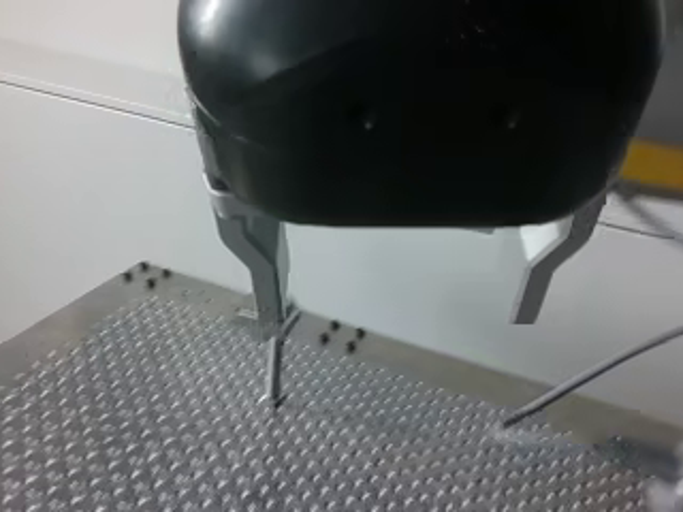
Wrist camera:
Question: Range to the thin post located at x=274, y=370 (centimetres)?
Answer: 55.3 centimetres

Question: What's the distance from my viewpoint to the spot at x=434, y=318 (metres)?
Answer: 1.178 metres

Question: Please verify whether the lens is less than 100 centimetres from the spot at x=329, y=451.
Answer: Yes

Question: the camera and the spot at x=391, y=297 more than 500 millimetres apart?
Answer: Yes

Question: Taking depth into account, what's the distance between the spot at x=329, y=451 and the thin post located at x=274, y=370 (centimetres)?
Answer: 8.3 centimetres

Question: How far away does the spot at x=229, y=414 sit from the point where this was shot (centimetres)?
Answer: 54.9 centimetres

